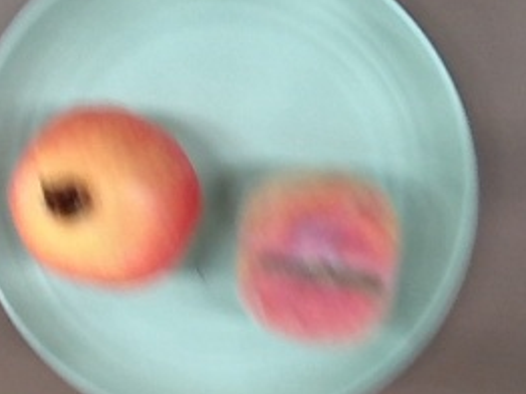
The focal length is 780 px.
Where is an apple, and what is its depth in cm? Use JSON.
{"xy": [103, 195], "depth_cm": 29.6}
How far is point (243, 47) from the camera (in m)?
0.345
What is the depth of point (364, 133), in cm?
35.4
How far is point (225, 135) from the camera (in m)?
0.359
